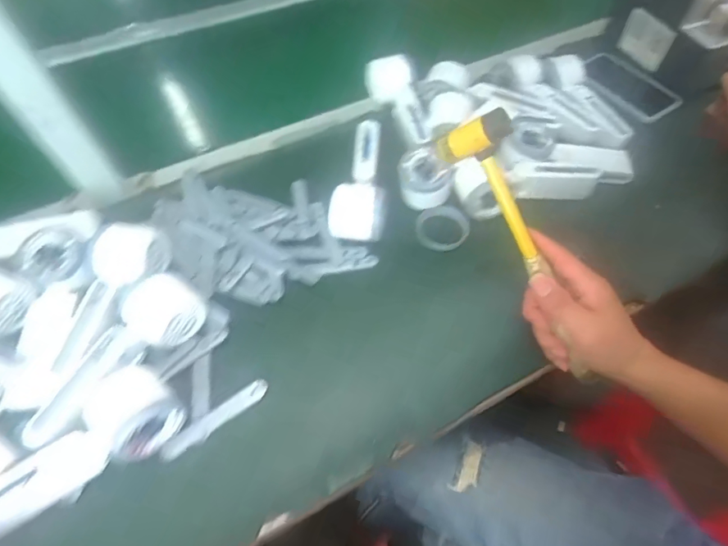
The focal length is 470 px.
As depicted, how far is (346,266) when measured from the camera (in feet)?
1.659

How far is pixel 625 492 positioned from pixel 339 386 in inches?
11.95

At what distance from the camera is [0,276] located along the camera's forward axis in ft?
1.544

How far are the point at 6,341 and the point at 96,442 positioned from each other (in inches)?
6.12

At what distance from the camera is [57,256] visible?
18.55 inches

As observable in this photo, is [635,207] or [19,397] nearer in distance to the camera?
[19,397]

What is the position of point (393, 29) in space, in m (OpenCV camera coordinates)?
(0.068, -0.535, 1.024)

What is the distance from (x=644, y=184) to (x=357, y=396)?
0.424 meters

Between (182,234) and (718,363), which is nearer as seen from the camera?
(182,234)

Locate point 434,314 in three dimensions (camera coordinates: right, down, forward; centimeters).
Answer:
(7.5, 4.4, 48.7)

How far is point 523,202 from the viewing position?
0.533 meters

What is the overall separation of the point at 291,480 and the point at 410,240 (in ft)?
0.864

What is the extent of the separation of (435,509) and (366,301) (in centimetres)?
23.1

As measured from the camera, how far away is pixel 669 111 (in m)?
0.619

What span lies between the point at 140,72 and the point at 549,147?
96.3cm

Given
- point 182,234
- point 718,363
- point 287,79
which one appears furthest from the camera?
point 287,79

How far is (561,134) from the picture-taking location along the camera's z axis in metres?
0.563

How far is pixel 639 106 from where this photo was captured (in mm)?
633

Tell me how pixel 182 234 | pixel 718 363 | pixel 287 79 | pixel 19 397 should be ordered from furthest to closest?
pixel 287 79 > pixel 718 363 > pixel 182 234 > pixel 19 397

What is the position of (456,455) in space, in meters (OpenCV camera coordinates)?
(0.099, 0.195, 0.492)

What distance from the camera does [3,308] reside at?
0.462m

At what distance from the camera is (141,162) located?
1.214 m

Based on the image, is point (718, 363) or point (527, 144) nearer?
point (527, 144)
